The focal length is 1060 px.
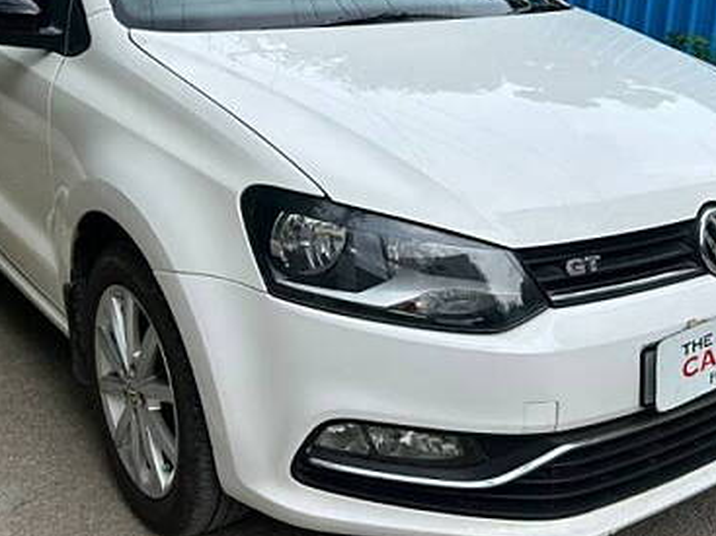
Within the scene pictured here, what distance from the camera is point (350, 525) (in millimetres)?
2149

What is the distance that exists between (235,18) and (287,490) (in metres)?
1.33

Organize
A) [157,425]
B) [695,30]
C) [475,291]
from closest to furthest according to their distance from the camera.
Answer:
1. [475,291]
2. [157,425]
3. [695,30]

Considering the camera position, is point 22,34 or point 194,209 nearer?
point 194,209

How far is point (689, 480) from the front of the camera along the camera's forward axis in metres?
2.30

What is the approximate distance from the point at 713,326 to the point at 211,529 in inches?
47.9

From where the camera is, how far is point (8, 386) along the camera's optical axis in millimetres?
3462

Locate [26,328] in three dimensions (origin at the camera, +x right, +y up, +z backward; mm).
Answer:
(-1218, -220, -3909)

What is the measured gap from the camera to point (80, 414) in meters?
3.30

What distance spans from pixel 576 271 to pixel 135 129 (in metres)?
1.07

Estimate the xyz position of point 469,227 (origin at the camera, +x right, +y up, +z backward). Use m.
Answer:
(0.21, 0.08, -2.02)

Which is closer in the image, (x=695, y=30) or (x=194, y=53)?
(x=194, y=53)

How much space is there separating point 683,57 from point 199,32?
145cm

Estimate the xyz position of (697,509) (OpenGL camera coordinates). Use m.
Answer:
(0.88, -0.63, -2.78)

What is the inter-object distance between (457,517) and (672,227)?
74cm

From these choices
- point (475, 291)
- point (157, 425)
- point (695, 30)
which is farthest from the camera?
point (695, 30)

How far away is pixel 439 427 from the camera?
2.06 metres

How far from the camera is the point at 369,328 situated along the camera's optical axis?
2.02 meters

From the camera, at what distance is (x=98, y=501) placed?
2818 millimetres

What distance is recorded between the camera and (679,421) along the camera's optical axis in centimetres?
224

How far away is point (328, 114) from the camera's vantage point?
225 centimetres

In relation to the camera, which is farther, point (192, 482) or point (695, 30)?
point (695, 30)

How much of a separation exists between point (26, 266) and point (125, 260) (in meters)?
0.92
